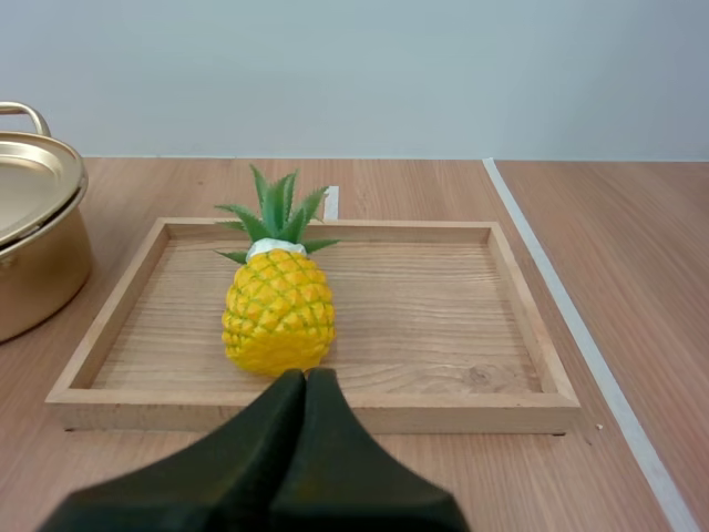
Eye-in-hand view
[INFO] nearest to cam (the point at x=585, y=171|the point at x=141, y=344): the point at x=141, y=344
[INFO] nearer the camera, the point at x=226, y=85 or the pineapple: the pineapple
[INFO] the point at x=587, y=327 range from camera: 27.8cm
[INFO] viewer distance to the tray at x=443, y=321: 26.9cm
